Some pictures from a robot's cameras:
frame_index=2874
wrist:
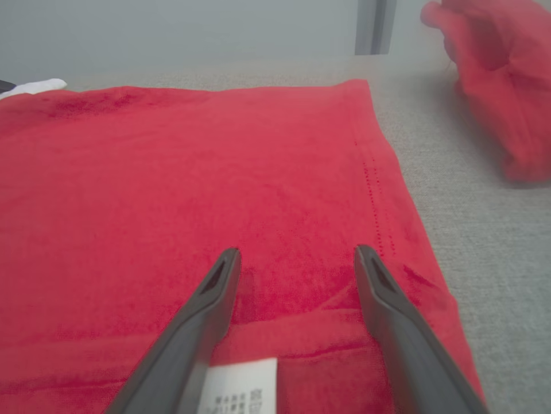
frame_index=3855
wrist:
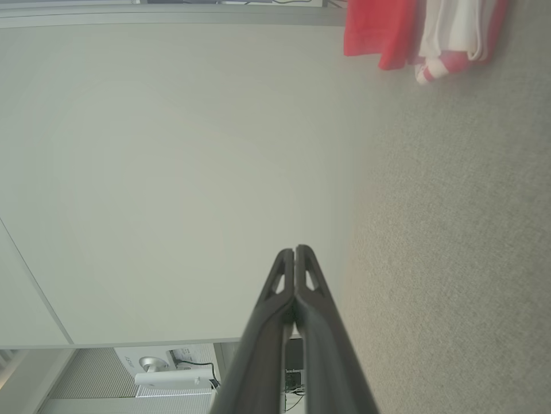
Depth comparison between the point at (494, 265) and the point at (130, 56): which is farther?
The point at (130, 56)
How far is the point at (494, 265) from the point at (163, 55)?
~0.707 m
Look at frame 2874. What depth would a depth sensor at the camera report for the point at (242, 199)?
~0.139 m
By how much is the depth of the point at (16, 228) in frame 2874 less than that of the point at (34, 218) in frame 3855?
0.622 m
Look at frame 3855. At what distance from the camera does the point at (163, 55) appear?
~0.638 m
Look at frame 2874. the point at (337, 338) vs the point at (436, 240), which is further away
The point at (436, 240)
